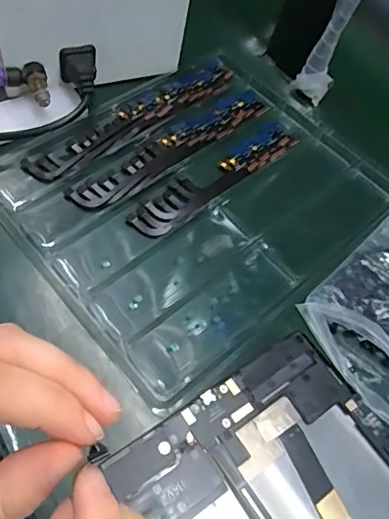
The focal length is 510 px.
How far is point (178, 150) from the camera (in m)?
0.404
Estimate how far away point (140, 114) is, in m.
0.423
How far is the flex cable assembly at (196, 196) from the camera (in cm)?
39.8
